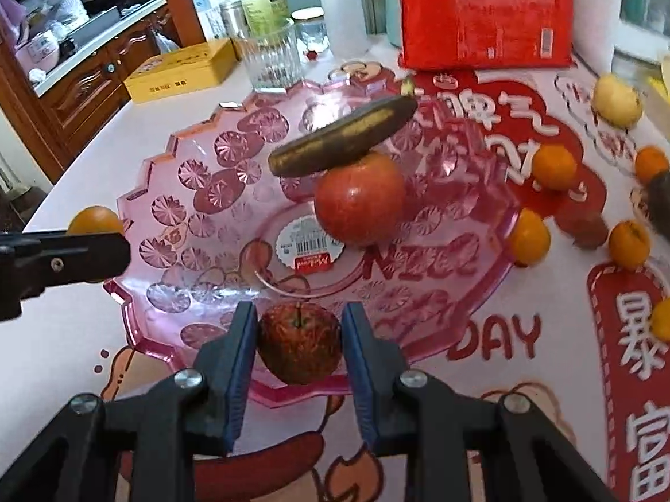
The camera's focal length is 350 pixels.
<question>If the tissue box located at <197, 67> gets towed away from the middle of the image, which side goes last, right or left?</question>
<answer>Right.</answer>
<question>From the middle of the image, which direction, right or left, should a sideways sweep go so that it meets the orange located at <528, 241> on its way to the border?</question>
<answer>Right.</answer>
